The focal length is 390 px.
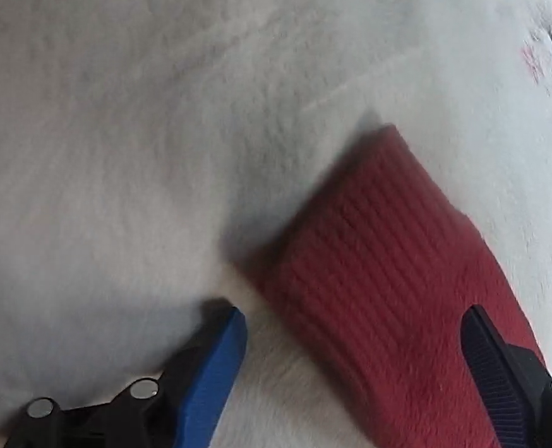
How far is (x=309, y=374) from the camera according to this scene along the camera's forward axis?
122 millimetres

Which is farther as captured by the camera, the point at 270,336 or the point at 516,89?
the point at 516,89

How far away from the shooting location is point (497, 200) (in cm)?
20.0

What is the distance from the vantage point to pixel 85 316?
3.32 inches

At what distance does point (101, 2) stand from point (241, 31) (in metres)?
0.044

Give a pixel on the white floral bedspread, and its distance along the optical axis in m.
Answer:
[101, 65], 0.084 m

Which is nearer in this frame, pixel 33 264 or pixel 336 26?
pixel 33 264

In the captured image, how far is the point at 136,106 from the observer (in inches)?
3.56

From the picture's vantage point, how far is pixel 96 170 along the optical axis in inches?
3.38

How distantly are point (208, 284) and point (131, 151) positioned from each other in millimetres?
40

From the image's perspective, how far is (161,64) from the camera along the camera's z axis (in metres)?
0.093

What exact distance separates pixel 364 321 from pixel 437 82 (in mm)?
117

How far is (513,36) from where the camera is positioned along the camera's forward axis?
0.762 ft

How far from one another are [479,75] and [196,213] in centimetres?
18.5

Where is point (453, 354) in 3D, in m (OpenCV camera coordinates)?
(0.082, 0.063, 0.163)

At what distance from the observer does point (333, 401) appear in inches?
5.01

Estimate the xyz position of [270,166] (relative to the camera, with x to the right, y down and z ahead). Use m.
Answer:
(-0.002, -0.017, 0.113)

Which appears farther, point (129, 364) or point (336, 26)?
point (336, 26)
